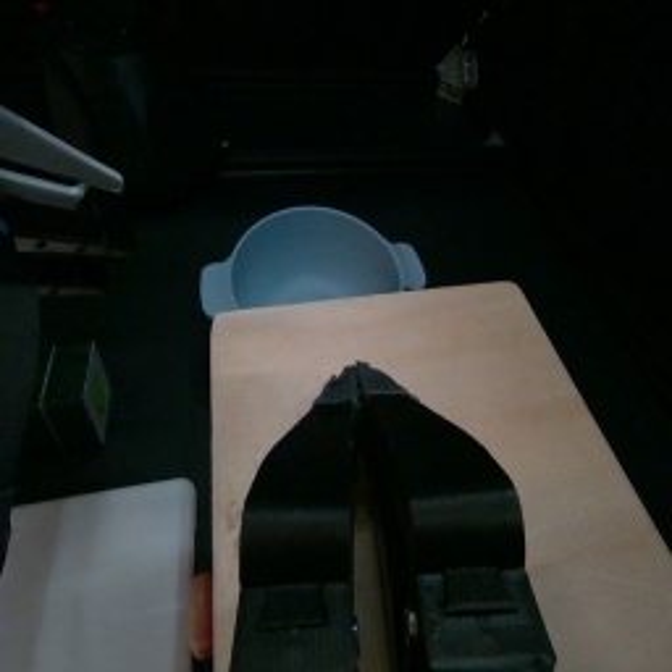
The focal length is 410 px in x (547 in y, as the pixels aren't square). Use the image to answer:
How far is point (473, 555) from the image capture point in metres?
0.07

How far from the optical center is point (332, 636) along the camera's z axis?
67mm

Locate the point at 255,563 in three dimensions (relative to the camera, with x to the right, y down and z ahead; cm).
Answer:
(-1.4, 3.0, 7.1)

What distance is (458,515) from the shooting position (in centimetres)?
7.2

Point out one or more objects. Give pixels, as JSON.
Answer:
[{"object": "pale wooden box", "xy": [500, 421]}, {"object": "blue-grey bowl", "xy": [311, 263]}]

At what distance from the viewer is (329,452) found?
8.9cm

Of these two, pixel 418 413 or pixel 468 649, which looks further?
pixel 418 413

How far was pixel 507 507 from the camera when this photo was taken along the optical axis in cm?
7.3

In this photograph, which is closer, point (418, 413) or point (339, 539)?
point (339, 539)

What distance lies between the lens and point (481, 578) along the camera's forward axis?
0.07 m

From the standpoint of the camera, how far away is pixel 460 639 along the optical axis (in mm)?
66

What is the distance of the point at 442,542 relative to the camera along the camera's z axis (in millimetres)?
71

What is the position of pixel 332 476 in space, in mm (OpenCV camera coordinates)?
(-1, 21, 82)

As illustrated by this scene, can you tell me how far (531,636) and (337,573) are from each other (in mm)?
32

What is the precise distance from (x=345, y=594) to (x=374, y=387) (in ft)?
0.17

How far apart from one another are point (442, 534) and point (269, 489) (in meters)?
0.03
